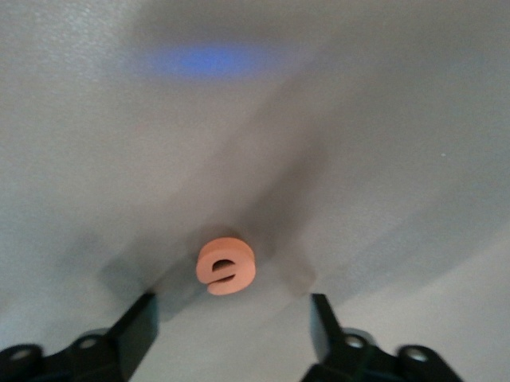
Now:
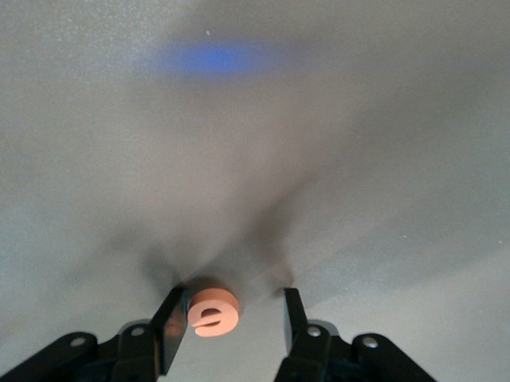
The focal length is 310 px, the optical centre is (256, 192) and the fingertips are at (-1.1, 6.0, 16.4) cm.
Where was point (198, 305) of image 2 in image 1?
[208, 257]
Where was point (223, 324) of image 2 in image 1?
[239, 278]
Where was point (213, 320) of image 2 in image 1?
[227, 274]
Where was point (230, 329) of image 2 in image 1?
[247, 283]
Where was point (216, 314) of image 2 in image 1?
[230, 266]
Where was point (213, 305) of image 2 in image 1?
[226, 256]
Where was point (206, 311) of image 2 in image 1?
[218, 263]
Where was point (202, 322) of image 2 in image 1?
[214, 277]
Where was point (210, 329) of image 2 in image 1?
[225, 285]
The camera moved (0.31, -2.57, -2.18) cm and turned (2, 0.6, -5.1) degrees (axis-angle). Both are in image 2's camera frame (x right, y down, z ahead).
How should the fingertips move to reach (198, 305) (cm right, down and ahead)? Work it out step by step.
Match in image 1: (208, 257)
Lens distortion: small
Corrected for the turn = (208, 257) rotated by (-2, -0.6, 5.1) degrees = (198, 264)
Shift in y = 264 − 305 = -41 px
Pixels from centre = 264 − 192 = 72 px
Depth = (focal length × move down − pixels from centre × move ahead) / shift = (310 × (-2.57) − 72 × (-2.18)) / (-41) = (-796.7 − (-156.96)) / (-41) = -639.74 / (-41) = 15.6 cm
Right of the camera = (x − centre x) × depth / focal length = (198 − 256) × 15.6 / 310 = -2.9 cm
Down from the camera = (y − centre y) × depth / focal length = (305 − 192) × 15.6 / 310 = 5.7 cm
Offset = (right, down, depth) − fingertips = (-2.9, 5.7, 15.6) − (-1.1, 6.0, 16.4) = (-1.8, -0.3, -0.8) cm
Between the fingers? yes
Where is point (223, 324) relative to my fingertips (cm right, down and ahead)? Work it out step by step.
Match in image 1: (239, 278)
Lens distortion: small
Corrected for the turn = (239, 278) rotated by (-2, -0.6, 5.1) degrees = (227, 288)
Shift in y = 288 − 324 = -36 px
Pixels from centre = 288 − 192 = 96 px
Depth = (focal length × move down − pixels from centre × move ahead) / shift = (310 × (-2.57) − 96 × (-2.18)) / (-36) = (-796.7 − (-209.28)) / (-36) = -587.42 / (-36) = 16.3 cm
Right of the camera = (x − centre x) × depth / focal length = (223 − 256) × 16.3 / 310 = -1.7 cm
Down from the camera = (y − centre y) × depth / focal length = (324 − 192) × 16.3 / 310 = 6.9 cm
Offset = (right, down, depth) − fingertips = (-1.7, 6.9, 16.3) − (-1.1, 6.0, 16.4) = (-0.6, 0.9, -0.1) cm
Between the fingers? maybe
